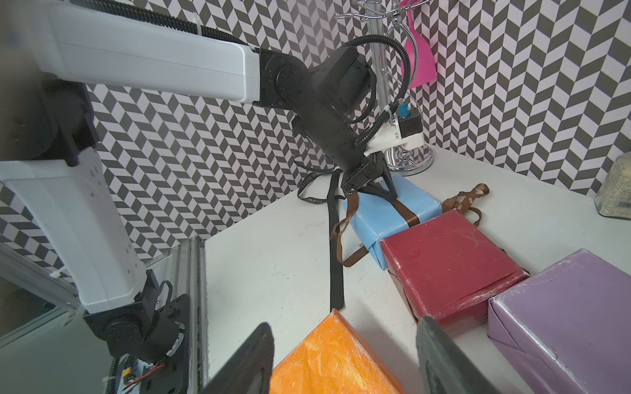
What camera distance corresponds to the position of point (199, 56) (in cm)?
22.9

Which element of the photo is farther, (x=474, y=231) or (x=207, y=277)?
(x=207, y=277)

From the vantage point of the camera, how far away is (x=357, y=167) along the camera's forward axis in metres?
0.358

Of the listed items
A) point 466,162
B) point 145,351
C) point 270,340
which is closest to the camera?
point 270,340

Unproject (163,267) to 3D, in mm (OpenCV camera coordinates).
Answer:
(-419, 151, 561)

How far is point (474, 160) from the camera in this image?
564 millimetres

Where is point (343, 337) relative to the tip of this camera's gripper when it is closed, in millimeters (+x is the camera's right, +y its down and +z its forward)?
(13, 92, 159)

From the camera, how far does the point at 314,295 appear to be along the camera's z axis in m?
0.398

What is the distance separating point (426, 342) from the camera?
79 mm

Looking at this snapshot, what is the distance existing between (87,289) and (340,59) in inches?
16.84

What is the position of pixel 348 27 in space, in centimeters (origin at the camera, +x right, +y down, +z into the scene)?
(5.8, -45.0, 60.0)

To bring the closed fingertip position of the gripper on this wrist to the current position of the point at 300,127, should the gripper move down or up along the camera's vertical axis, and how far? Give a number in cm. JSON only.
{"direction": "up", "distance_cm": 15.6}

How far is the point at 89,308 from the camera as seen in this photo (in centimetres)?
28.2

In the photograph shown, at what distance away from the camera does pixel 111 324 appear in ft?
0.965

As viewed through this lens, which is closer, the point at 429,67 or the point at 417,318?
the point at 417,318

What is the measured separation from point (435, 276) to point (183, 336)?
429 millimetres

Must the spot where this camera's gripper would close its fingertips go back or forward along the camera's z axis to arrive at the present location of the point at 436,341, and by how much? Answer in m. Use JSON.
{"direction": "back", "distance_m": 0.019}

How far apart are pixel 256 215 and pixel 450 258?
19.69 inches

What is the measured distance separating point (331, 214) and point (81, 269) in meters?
0.418

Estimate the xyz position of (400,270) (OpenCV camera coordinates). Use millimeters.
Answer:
(100, 85, 303)

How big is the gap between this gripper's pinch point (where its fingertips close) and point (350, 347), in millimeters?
179

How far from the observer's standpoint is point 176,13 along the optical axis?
44.2 cm

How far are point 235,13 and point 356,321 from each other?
0.628 m

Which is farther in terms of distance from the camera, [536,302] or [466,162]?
[466,162]

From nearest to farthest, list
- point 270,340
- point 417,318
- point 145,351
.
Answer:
point 270,340 < point 417,318 < point 145,351

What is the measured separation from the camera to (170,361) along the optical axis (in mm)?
361

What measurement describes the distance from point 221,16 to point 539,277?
689mm
